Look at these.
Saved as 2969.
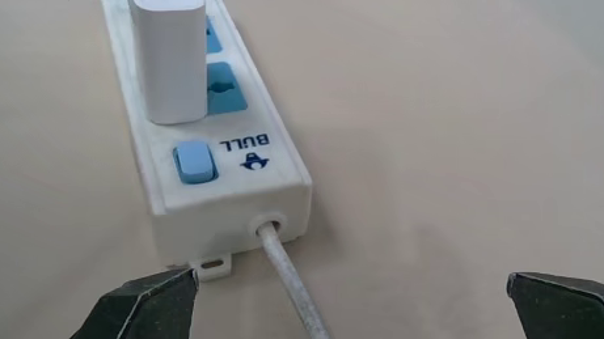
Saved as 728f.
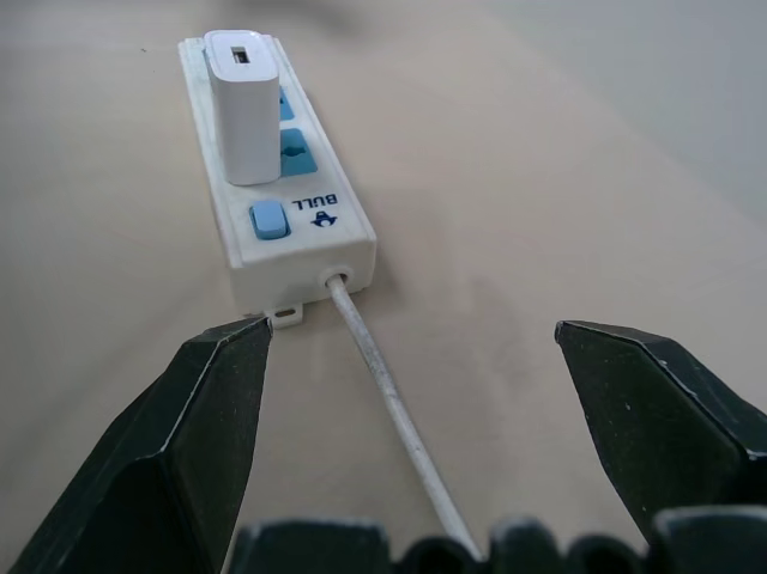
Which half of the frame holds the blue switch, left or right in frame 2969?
left
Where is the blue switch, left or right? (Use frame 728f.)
left
